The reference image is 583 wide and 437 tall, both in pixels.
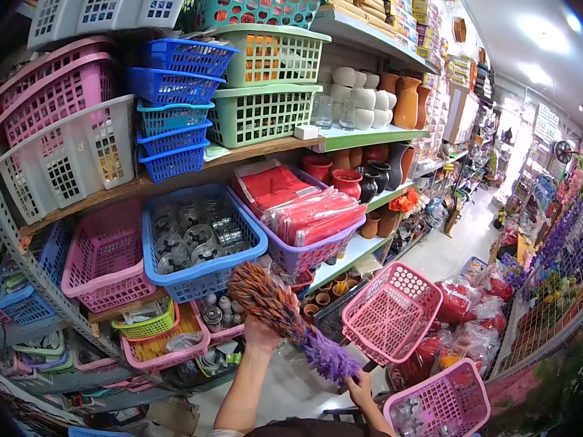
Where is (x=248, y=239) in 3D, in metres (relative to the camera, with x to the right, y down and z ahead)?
(-0.122, 0.060, 0.625)

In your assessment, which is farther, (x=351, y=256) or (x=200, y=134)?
(x=351, y=256)

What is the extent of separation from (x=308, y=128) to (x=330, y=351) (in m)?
0.525

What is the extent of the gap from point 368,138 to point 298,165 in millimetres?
388

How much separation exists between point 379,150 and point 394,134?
6.89 inches

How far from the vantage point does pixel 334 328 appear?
1274 millimetres

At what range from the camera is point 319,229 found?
538 mm

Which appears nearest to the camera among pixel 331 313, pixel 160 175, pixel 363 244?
pixel 160 175

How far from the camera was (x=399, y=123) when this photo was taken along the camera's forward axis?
3.167ft

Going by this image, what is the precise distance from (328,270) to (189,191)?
0.816m

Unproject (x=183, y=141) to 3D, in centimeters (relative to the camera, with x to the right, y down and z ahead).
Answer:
(-18.2, -12.9, 32.9)

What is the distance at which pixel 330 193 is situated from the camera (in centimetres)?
67.3

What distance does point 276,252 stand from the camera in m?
0.620

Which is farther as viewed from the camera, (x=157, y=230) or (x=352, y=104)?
(x=352, y=104)

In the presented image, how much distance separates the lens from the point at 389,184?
1065 mm

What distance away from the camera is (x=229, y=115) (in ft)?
1.360

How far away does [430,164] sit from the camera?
4.412 feet

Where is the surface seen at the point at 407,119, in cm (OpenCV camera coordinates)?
(57.4, -49.0, 91.8)

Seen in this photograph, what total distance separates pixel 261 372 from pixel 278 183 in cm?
54.7

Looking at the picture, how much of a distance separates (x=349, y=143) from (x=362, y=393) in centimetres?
86.1

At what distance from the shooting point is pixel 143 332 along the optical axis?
1.672 feet

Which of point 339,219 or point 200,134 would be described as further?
point 339,219

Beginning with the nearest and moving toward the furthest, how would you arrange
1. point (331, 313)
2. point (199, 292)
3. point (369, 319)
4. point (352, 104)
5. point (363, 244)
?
point (199, 292)
point (352, 104)
point (369, 319)
point (331, 313)
point (363, 244)
